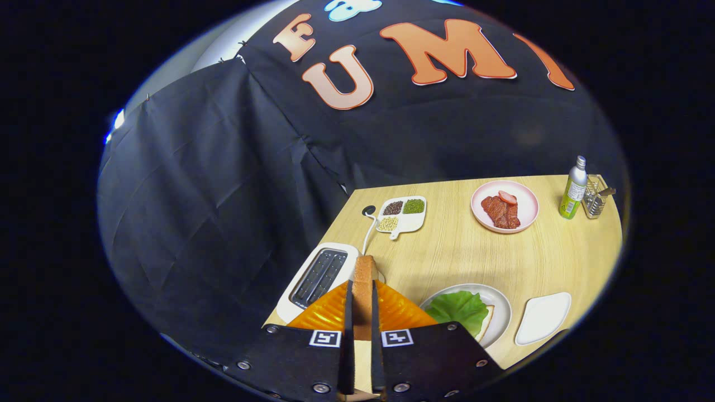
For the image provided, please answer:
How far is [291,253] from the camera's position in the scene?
91.5 cm

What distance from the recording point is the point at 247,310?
2.076ft

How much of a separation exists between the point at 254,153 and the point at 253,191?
0.738ft

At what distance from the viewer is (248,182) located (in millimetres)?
743

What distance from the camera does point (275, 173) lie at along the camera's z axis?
2.788ft

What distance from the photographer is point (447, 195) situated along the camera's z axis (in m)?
0.562

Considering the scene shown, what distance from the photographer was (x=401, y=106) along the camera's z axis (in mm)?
551

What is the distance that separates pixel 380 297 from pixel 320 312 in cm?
4.3

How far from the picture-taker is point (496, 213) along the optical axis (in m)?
0.378

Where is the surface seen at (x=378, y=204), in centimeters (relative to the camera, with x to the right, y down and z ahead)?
(5.7, -1.8, 69.4)

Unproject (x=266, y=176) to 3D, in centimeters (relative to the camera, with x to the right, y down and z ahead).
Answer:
(-49.1, -18.3, 82.4)

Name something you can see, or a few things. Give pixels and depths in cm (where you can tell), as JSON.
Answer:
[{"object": "toaster", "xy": [318, 279], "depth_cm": 29.5}, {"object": "pink plate", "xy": [527, 218]}, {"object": "green leaf", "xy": [459, 310], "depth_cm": 25.4}, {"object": "small tray", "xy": [542, 317]}, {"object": "white plate", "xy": [500, 312]}, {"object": "bottle", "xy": [573, 192]}]

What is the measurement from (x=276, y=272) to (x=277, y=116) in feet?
3.052

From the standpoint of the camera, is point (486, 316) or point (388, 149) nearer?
point (486, 316)

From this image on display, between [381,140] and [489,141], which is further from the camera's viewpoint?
[381,140]

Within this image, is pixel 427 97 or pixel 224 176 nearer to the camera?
pixel 427 97

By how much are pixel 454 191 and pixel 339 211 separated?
27.62 inches

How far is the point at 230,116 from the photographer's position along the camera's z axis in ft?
2.056
